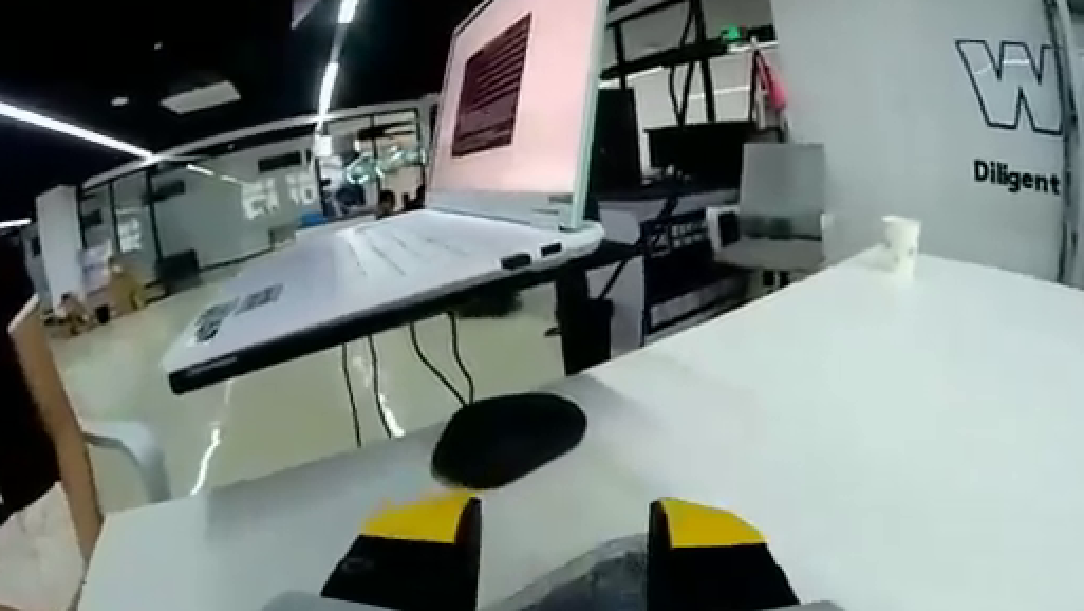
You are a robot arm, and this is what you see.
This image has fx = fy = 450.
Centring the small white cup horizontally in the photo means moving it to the left.
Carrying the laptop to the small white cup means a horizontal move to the right in the frame.
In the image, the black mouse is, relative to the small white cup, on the left.
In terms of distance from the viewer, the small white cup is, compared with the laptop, farther.
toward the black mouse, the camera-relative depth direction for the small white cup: closer
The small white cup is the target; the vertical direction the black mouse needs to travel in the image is up.
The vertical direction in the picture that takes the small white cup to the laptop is up.
